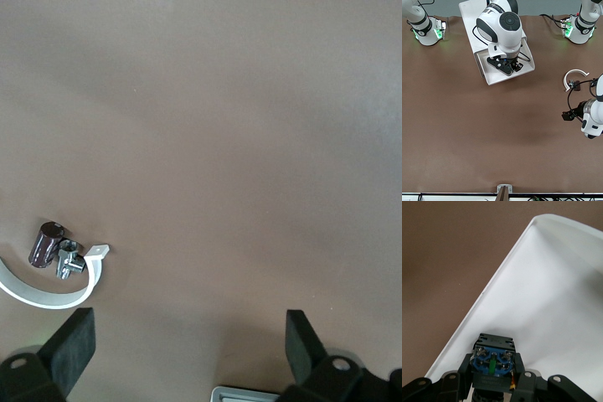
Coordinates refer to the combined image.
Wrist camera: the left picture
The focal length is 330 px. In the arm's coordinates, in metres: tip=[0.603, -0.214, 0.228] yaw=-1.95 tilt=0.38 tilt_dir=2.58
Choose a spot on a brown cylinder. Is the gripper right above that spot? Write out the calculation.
Brown cylinder: pixel (45, 243)
Where the gripper would land: (215, 168)
Offset right in the picture ≈ -0.217 m
Offset up in the picture ≈ -0.097 m
Picture right, in the arm's axes = (cos(yaw), sin(yaw)) = (cos(-1.95), sin(-1.95)) = (-0.370, -0.929)
Picture up, in the arm's axes = (-sin(yaw), cos(yaw)) = (0.929, -0.370)
Move = offset right × picture right + offset up × picture up = -0.217 × (-0.370, -0.929) + (-0.097) × (0.929, -0.370) = (-0.010, 0.237) m
Goal = tip + move = (0.603, -0.214) + (-0.010, 0.237) = (0.593, 0.023) m
Length of the move = √((-0.010)² + 0.237²) = 0.237 m
Lined up (within 0.02 m)? 0.237 ≥ 0.02, so no
